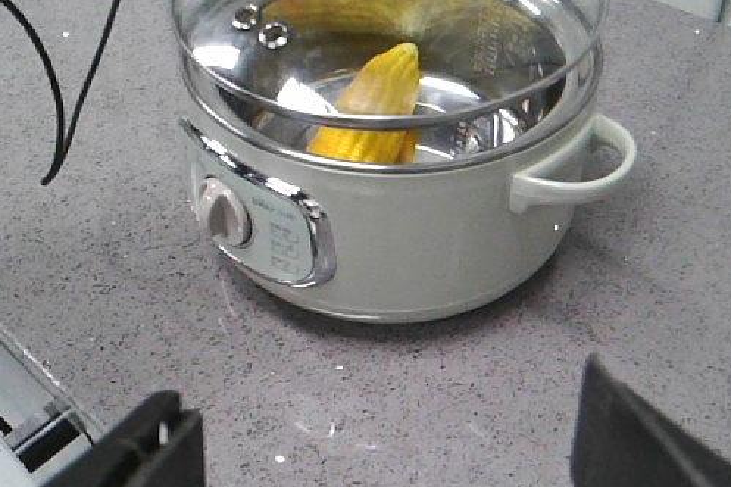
### How far must the fingertips go to be at the corn at (x=383, y=87)?
approx. 14.3 inches

### how much do we translate the arm in the plane perpendicular to the gripper's axis to target the pot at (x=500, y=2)
right: 3.1 inches, then up: 1.9 inches

### left or right for the knob
left

### Along the approach vector, what's the offset from the TCP to the pot?
approx. 15.6 inches

### The knob: still ahead of the fingertips after they advance 17 inches in the direction they face?
no

